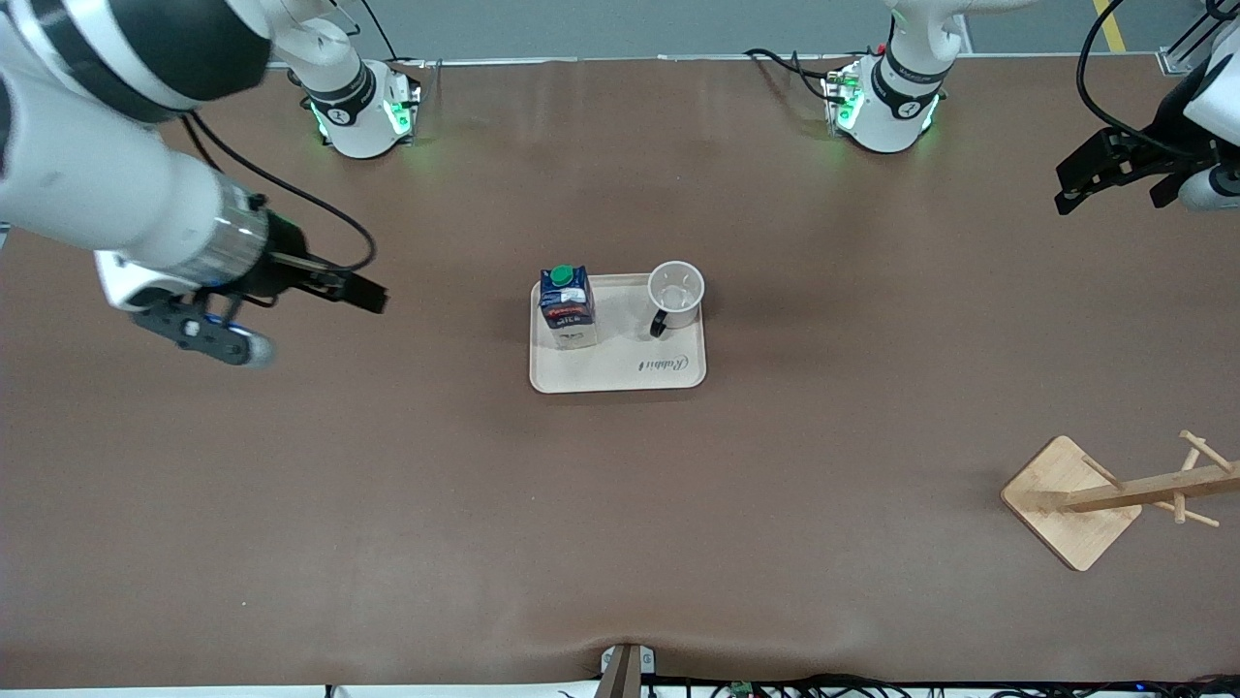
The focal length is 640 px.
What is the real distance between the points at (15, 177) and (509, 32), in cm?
239.9
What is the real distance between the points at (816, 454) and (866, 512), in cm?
11.7
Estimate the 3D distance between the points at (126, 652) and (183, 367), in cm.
46.1
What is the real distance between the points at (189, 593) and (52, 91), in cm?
92.2
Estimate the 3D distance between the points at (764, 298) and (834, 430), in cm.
26.4
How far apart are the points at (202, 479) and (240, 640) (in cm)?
27.0
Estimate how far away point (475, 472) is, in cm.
106.2
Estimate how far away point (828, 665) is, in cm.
94.3
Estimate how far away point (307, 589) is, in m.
1.001
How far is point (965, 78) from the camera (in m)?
1.326
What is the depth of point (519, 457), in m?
1.072
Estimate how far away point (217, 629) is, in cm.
98.2
